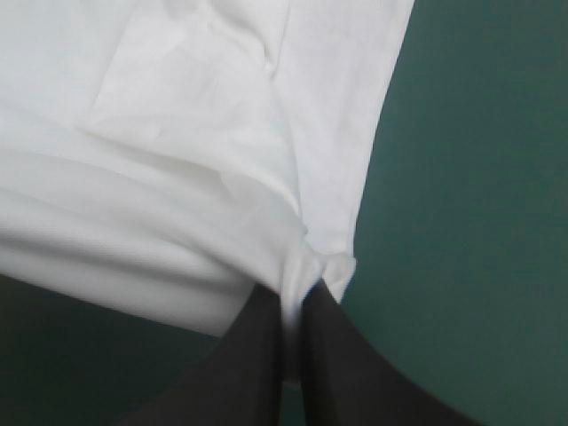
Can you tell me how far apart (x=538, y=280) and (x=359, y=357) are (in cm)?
20.5

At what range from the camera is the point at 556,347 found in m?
0.235

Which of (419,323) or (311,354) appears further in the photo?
(419,323)

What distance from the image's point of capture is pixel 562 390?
0.232m

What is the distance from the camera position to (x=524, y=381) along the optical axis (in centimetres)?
23.2

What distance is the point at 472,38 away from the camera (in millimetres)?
263

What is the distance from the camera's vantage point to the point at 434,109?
25.7 centimetres

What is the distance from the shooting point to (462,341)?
236mm

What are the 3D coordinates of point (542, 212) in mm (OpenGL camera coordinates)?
(145, -11, -247)

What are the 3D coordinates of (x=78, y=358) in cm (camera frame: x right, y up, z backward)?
(-10.8, -8.7, -23.4)

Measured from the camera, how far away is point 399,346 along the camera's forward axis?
0.775 ft

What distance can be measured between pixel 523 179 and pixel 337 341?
211mm

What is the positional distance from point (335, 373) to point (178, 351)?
18.0 centimetres

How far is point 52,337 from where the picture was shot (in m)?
0.236

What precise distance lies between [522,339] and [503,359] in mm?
15

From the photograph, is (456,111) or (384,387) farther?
(456,111)

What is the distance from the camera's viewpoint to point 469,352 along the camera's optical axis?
235mm

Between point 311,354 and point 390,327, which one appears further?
point 390,327

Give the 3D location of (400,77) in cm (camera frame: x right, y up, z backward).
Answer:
(7.0, 6.8, -26.0)

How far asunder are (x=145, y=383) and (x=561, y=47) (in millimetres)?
302

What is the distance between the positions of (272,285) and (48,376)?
0.617ft
